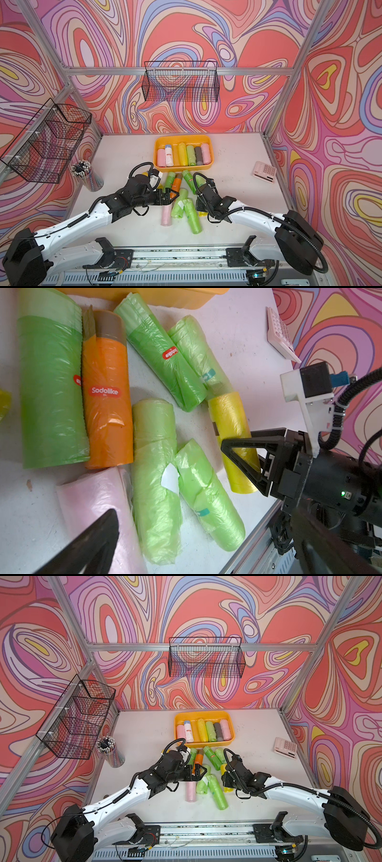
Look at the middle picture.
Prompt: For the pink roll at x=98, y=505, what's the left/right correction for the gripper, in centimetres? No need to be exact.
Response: left: 9 centimetres

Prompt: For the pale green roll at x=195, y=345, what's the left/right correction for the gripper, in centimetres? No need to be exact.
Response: left: 1 centimetre

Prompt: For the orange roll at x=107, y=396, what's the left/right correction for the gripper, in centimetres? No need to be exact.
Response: left: 9 centimetres

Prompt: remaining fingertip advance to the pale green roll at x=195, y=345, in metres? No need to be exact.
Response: 0.20 metres

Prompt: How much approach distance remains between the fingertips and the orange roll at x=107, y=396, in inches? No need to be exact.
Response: 4 inches

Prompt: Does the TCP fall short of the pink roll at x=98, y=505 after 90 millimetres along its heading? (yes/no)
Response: no

